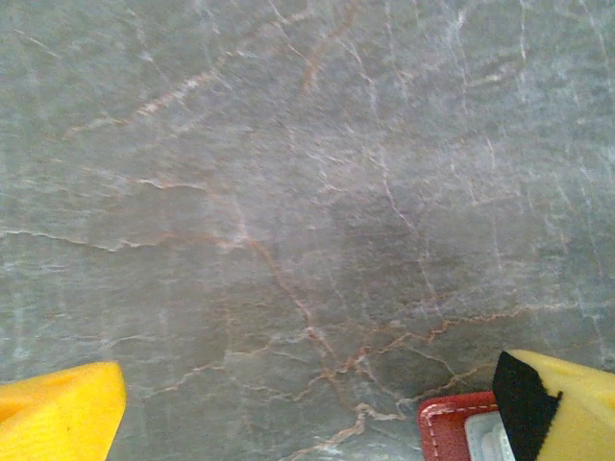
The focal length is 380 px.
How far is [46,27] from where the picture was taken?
0.132 meters

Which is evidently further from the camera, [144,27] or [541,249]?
[144,27]

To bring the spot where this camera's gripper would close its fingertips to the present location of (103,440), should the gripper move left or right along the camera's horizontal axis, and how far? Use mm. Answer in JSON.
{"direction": "left", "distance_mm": 47}

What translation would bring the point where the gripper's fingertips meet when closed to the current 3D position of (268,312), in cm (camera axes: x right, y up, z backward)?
(-1.2, 0.9, -2.6)

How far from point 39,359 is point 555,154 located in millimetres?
182

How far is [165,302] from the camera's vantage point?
12.6 cm

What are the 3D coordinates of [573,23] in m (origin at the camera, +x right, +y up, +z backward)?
(0.075, 0.057, -0.103)

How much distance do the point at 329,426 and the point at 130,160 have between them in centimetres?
10.9

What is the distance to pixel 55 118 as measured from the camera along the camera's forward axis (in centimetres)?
13.3

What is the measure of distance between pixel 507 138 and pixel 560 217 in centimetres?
2.6

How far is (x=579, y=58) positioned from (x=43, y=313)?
189 mm

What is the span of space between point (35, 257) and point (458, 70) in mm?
155

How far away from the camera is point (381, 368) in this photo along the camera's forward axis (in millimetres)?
114

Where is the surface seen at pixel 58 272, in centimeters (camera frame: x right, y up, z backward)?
(-8.7, -1.5, -13.3)

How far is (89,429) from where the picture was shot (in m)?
0.081

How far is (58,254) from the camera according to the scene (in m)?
0.133

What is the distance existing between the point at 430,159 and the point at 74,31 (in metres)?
0.129

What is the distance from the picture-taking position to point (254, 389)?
121 millimetres

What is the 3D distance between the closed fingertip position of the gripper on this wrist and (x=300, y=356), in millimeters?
25

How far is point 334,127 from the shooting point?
115 millimetres

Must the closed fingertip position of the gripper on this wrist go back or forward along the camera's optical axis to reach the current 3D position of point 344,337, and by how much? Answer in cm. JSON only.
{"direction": "forward", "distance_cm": 2.2}

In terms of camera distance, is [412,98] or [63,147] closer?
[412,98]

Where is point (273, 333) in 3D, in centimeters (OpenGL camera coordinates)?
(-0.9, -3.2, -12.0)

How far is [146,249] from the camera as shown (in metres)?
0.127
